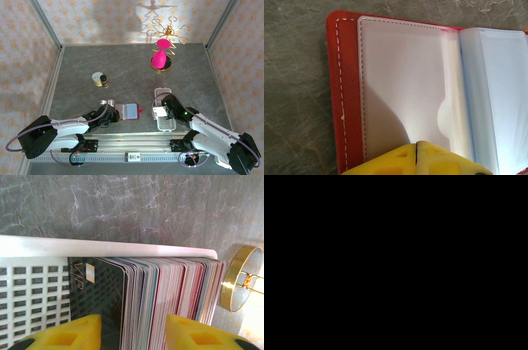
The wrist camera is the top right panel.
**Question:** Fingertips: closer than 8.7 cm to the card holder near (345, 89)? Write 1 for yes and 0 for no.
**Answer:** 1

